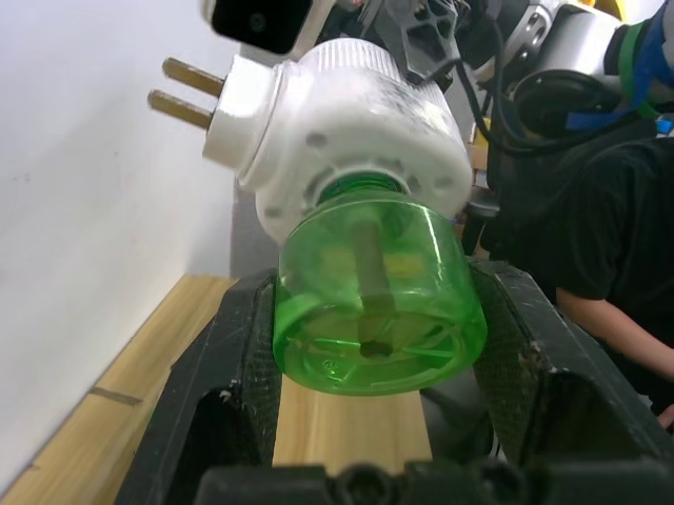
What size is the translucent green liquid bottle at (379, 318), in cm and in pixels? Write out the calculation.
True span ≈ 5.3 cm
Edge pixels: (379, 176), (379, 395)
Span in the image = 395 - 176 = 219 px
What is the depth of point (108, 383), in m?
0.386
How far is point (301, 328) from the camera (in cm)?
7.7
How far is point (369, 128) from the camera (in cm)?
9.8
